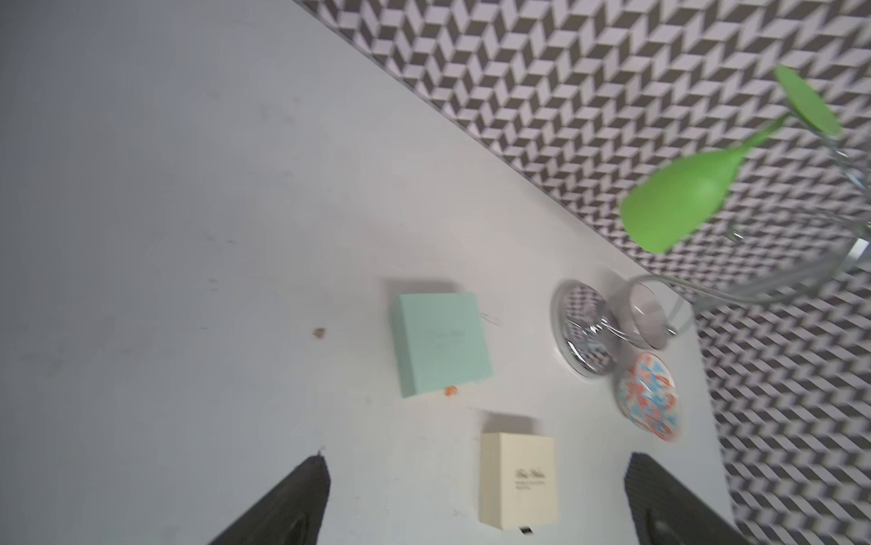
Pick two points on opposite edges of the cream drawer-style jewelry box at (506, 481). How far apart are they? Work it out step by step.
True span ≈ 9.0 cm
Opposite edges: (479, 481), (556, 483)
Span in the image = √((556 - 479)² + (483 - 481)²) = 77 px
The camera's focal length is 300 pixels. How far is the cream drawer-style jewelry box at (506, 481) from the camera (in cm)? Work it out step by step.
Depth = focal length × true span / span in the image = 300 × 9.0 / 77 = 35.1 cm
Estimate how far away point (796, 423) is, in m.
0.583
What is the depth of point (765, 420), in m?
0.620
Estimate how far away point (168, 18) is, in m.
0.346
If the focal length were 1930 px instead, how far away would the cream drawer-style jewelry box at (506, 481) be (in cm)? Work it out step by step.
Depth = focal length × true span / span in the image = 1930 × 9.0 / 77 = 225.6 cm
